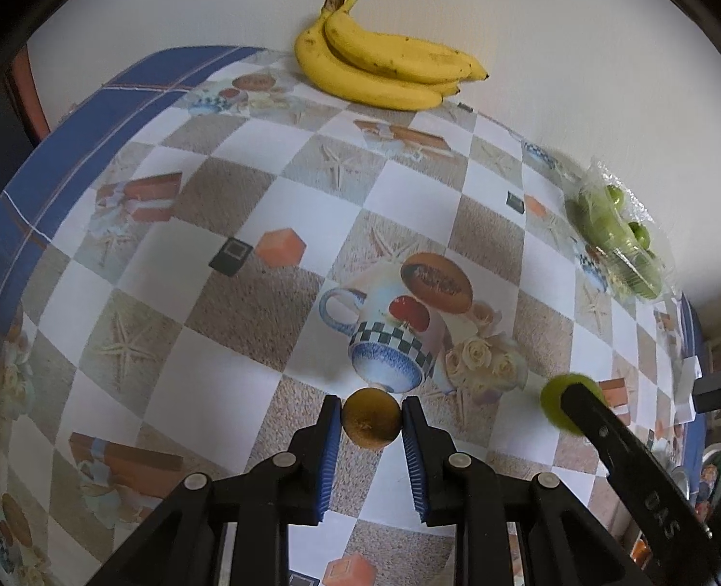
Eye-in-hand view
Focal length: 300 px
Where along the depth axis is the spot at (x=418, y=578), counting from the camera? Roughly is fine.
0.11 metres

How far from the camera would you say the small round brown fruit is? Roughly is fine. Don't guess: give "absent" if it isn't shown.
0.11 metres

